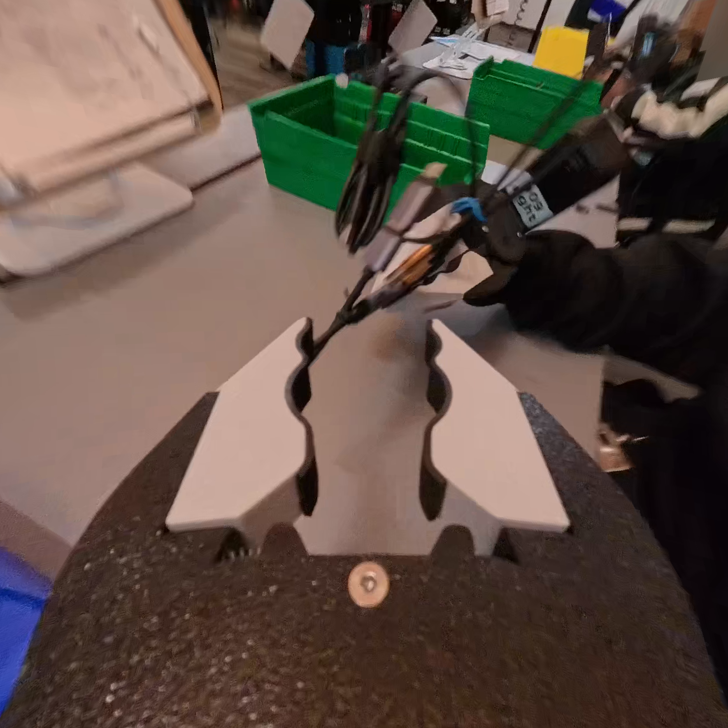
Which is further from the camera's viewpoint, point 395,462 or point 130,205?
point 130,205

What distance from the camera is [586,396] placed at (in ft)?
1.115

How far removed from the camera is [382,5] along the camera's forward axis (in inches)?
121.06

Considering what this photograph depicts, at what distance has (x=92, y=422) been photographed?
27.1cm

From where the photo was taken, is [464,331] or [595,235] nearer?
[464,331]

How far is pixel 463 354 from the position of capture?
10.9 cm

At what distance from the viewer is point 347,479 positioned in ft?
0.875

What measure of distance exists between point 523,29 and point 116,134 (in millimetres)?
6395

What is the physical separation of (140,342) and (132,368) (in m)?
0.031

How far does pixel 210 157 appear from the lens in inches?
21.41

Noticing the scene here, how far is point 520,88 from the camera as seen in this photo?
67.2 centimetres

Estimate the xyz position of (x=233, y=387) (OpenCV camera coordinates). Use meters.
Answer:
(-0.037, 0.007, 0.096)

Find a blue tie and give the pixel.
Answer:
(467, 205)

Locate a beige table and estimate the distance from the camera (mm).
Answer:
(104, 346), 313 mm

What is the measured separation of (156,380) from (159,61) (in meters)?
0.345

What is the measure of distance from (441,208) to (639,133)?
100.0 centimetres

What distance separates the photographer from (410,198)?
0.154 meters

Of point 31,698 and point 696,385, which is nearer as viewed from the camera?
point 31,698

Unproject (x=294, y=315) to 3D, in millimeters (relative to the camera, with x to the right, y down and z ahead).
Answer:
(-76, -54, 362)

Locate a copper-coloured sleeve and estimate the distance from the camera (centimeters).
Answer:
(416, 265), 20.4 centimeters
